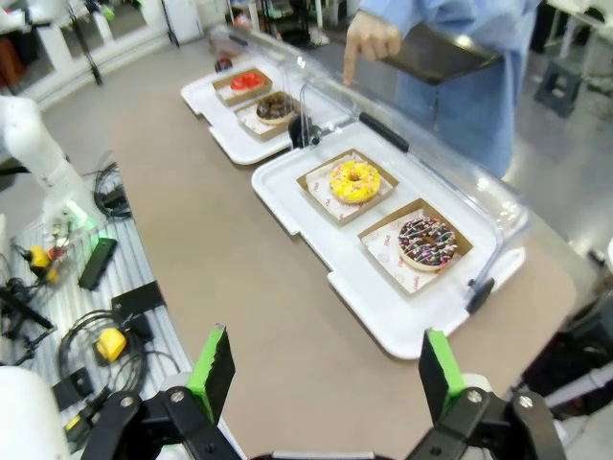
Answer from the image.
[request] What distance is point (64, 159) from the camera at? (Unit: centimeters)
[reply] I'd say 77.3 cm.
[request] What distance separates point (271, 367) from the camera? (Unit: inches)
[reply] It's roughly 18.5 in from the lens.
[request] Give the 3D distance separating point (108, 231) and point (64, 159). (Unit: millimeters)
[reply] Estimated: 242 mm.
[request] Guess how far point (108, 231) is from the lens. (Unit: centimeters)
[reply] It's roughly 84.9 cm from the lens.
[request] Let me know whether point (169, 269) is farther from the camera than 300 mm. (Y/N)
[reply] Y.
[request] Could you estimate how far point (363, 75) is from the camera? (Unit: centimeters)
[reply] Point (363, 75) sits about 272.8 cm away.
